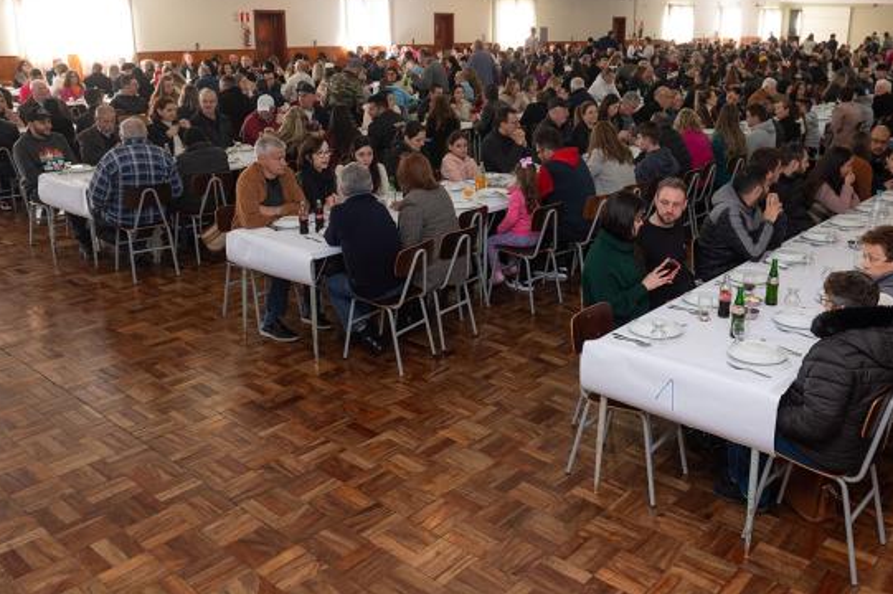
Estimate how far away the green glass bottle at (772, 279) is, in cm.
387.5
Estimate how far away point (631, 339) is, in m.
3.35
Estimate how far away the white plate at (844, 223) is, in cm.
537.1
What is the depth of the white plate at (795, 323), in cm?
360.0
